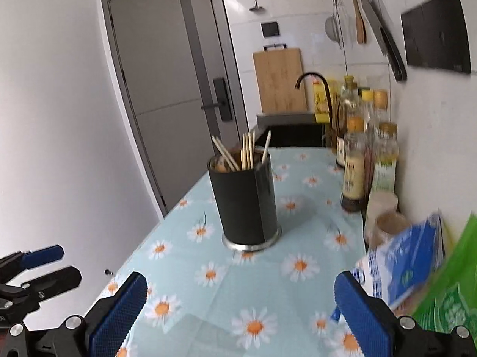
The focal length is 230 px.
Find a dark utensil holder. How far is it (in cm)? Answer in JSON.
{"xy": [245, 195], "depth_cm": 37.0}
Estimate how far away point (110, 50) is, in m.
1.246
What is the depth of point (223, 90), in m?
1.264
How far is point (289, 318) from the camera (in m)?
0.300
